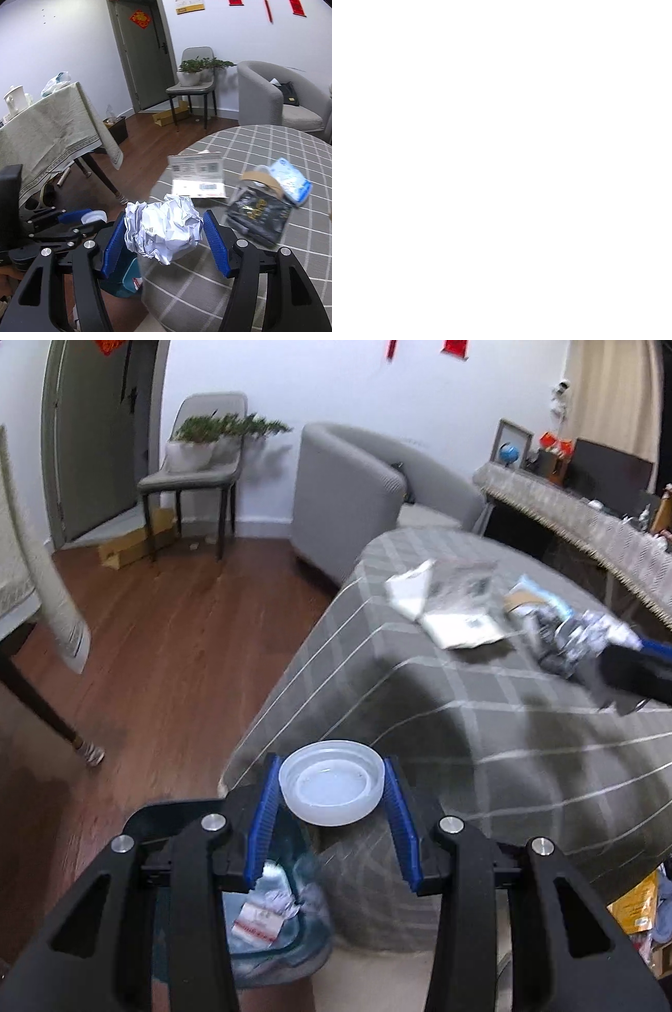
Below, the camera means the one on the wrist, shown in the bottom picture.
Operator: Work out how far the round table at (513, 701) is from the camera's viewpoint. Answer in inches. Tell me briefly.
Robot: Roughly 6.7 inches from the viewpoint.
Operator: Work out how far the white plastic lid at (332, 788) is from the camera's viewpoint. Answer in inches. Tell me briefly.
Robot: Roughly 4.4 inches from the viewpoint.
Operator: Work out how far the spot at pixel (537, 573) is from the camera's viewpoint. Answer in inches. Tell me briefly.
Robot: Roughly 15.6 inches from the viewpoint.
